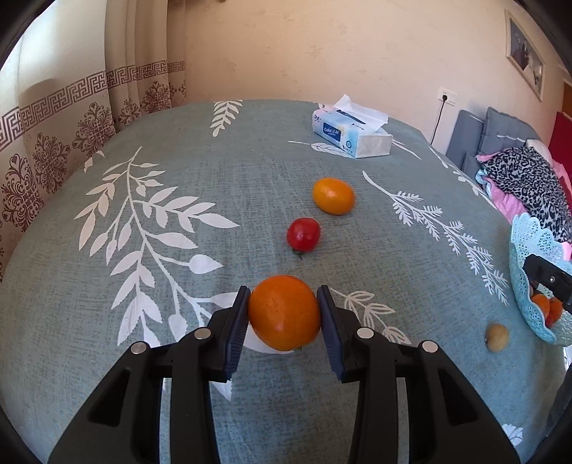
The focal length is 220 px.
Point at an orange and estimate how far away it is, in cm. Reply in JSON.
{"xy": [284, 312], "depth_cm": 9.9}
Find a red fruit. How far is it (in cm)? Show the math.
Pixel: (303, 234)
Opposite edges: (303, 217), (303, 252)
Size in pixels = 252 − 217 = 35 px
Real size ≈ 2.9 cm
Depth = focal length × real size ÷ size in pixels = 220 × 2.9 ÷ 35 = 18.2 cm
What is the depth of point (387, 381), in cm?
5.0
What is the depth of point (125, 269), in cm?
15.5
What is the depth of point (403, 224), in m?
0.224
